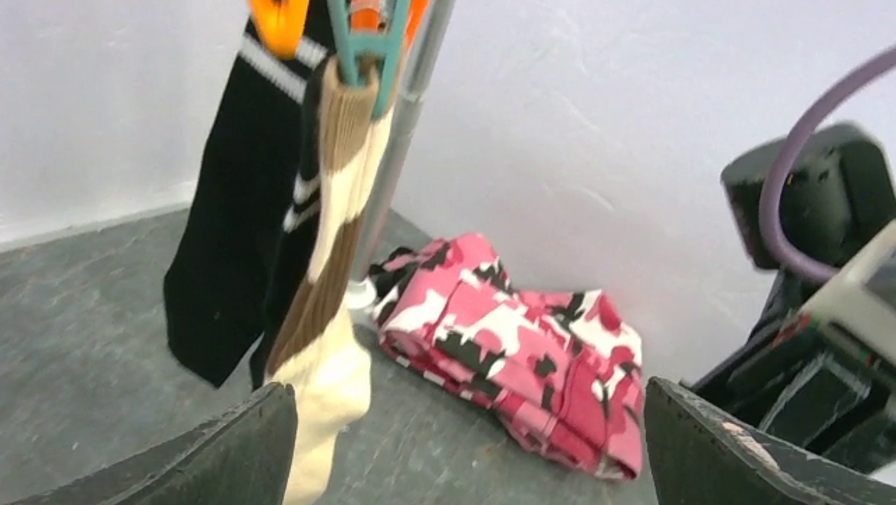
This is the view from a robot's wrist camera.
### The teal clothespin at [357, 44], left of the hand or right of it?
left

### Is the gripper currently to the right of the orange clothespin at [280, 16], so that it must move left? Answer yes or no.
yes

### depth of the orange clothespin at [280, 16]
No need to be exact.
roughly 174 mm

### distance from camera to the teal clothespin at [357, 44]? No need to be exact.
roughly 193 mm

